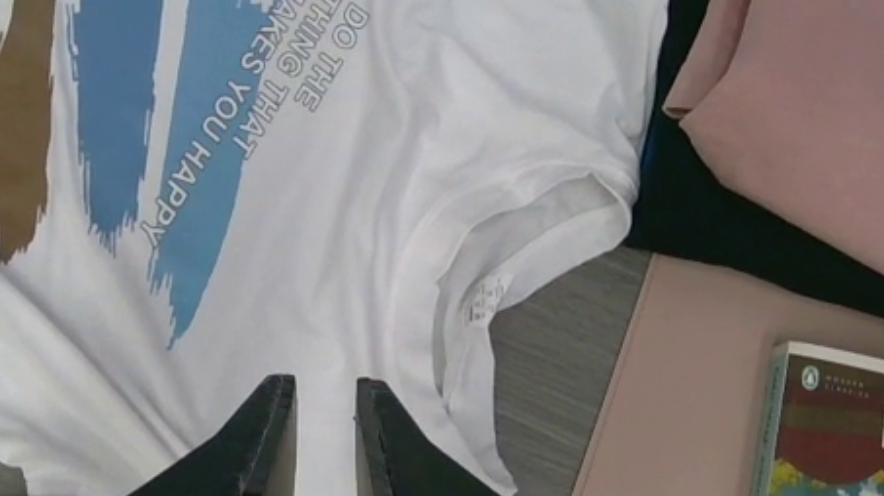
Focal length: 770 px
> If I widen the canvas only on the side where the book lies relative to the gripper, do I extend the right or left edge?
Right.
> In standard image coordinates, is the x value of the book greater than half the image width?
Yes.
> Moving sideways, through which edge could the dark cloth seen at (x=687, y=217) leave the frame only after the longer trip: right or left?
Left.
